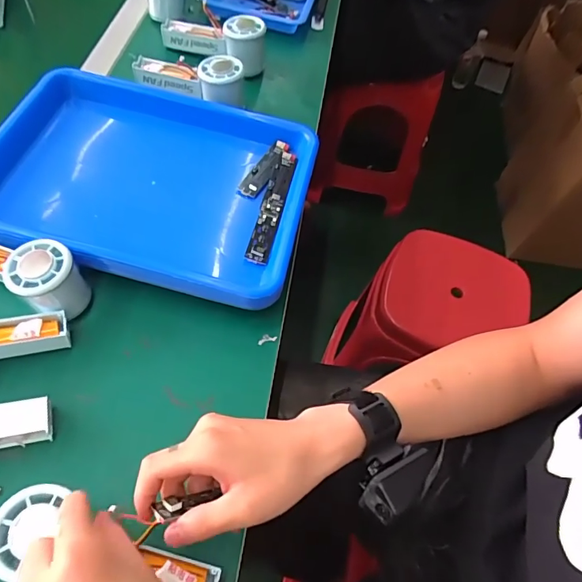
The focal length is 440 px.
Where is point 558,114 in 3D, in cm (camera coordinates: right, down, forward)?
(76.3, -50.5, 137.9)

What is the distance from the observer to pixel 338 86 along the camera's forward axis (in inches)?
47.01

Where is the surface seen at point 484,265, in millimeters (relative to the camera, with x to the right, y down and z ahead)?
(367, -44, 891)

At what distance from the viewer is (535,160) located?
1.43 meters

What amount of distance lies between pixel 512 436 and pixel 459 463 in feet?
0.17

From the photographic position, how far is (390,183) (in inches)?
56.68

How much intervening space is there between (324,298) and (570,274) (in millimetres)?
871

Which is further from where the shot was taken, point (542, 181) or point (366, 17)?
point (542, 181)

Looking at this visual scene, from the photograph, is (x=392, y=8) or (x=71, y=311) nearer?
(x=71, y=311)

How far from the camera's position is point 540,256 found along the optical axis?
146.8cm

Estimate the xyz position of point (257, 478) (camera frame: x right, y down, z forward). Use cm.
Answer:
(-2.4, 12.4, 28.4)

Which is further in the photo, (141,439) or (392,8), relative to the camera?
(392,8)

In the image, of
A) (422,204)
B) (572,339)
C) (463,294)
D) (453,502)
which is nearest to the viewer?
(572,339)

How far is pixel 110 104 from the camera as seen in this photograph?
54.6 centimetres

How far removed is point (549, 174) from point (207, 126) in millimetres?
1184

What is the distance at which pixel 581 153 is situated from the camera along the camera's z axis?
1252mm

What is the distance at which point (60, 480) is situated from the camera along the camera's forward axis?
1.109 ft

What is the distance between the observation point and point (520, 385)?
0.39m

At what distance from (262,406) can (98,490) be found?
155mm

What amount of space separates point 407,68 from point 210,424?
116.0 cm

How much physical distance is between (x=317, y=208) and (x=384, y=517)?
1.36 m

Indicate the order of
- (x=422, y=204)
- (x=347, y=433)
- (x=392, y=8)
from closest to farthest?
(x=347, y=433) < (x=392, y=8) < (x=422, y=204)

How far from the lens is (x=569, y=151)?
129.8 centimetres
